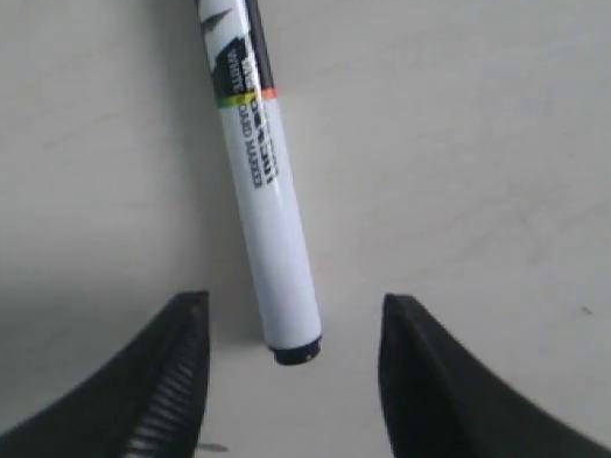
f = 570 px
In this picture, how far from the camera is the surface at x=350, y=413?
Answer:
17.0 centimetres
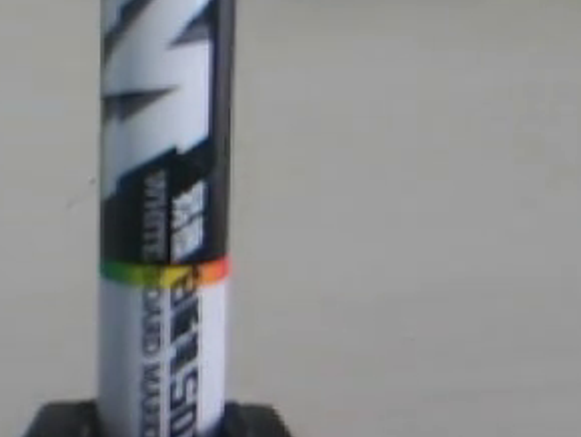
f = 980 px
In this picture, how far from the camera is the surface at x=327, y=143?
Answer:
36.8 centimetres
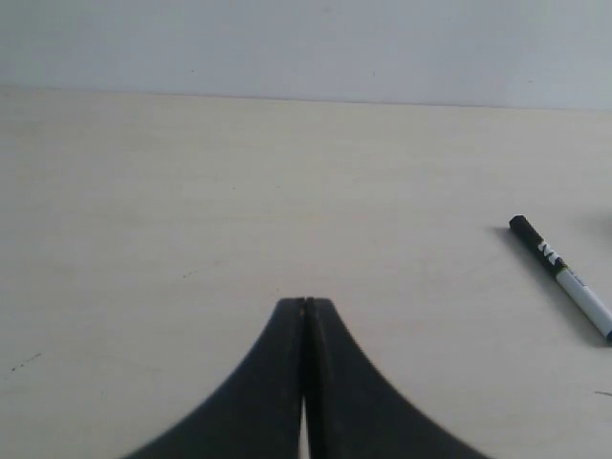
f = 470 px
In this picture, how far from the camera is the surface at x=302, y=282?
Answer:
37.4 centimetres
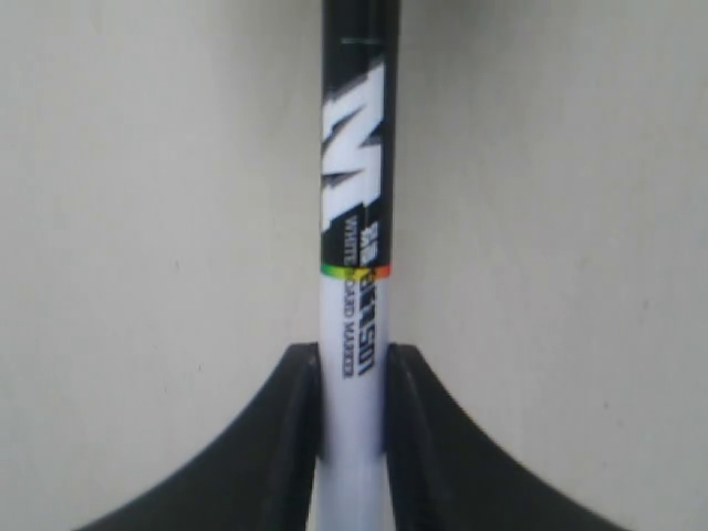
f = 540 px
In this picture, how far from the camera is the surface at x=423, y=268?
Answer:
15.8 centimetres
